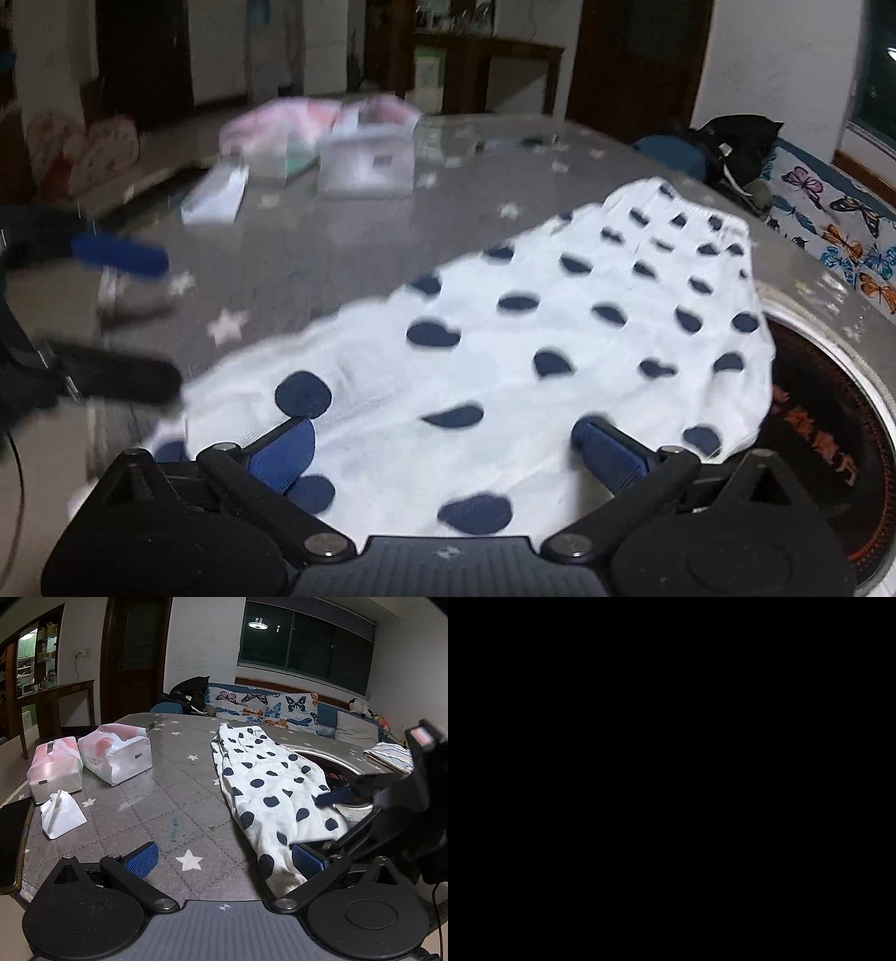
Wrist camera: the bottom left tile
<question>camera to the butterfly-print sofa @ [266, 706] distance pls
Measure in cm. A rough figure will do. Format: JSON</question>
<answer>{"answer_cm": 183}</answer>
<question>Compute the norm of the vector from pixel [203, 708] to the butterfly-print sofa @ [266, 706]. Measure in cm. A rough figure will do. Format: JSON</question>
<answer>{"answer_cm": 63}</answer>
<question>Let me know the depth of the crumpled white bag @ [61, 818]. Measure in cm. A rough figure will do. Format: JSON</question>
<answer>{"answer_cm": 19}</answer>
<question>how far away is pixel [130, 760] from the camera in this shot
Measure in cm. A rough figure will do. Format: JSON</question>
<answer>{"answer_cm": 29}</answer>
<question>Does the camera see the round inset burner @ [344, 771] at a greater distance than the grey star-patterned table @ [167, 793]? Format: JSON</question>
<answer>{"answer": true}</answer>
